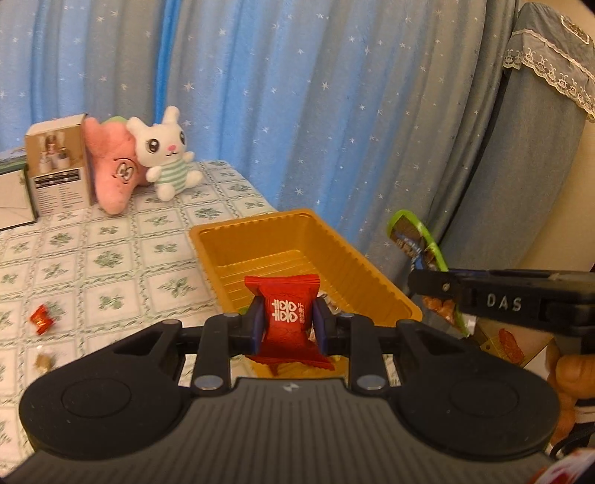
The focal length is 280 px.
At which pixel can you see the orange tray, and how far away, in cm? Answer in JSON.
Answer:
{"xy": [376, 277], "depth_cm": 35.7}

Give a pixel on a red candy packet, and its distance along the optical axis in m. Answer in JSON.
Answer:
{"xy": [286, 320], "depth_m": 0.133}

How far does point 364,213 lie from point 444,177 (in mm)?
384

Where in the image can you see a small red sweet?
(40, 319)

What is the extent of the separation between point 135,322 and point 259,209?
1.084ft

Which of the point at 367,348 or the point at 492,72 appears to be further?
the point at 492,72

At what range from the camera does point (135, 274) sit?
1.180 feet

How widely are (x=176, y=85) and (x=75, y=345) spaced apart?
0.623 metres

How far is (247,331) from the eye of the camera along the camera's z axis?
98mm

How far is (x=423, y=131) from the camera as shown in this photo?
918mm

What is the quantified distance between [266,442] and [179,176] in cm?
56.5

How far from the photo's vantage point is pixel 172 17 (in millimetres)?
486

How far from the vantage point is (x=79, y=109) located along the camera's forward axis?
1.836 feet

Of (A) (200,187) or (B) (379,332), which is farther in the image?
(A) (200,187)

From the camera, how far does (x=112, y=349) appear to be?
66mm

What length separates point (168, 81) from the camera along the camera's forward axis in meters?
0.578

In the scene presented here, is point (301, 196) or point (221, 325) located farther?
point (301, 196)

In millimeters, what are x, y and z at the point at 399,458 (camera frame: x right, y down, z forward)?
(20, 41, 36)

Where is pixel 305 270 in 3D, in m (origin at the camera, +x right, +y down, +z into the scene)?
(0.024, 0.056, 0.440)

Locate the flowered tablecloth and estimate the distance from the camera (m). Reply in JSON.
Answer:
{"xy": [112, 261], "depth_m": 0.366}

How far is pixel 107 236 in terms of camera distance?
409 millimetres
